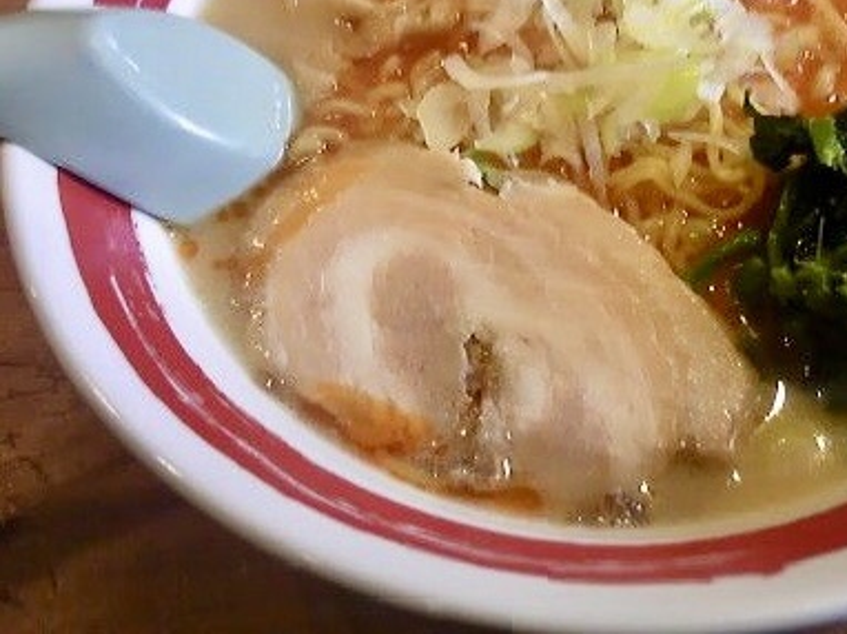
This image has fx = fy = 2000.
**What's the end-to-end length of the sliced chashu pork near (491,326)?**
About 87 mm.

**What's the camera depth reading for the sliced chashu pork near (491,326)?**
Roughly 334 mm from the viewpoint.

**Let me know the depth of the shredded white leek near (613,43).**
Maybe 375 mm.

